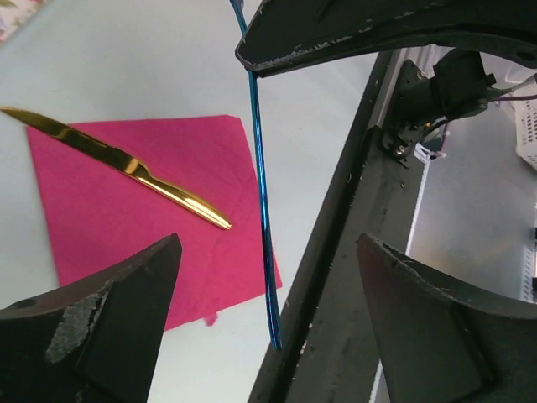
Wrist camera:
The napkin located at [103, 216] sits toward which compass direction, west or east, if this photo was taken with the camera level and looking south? East
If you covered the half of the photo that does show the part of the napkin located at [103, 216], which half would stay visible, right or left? Right
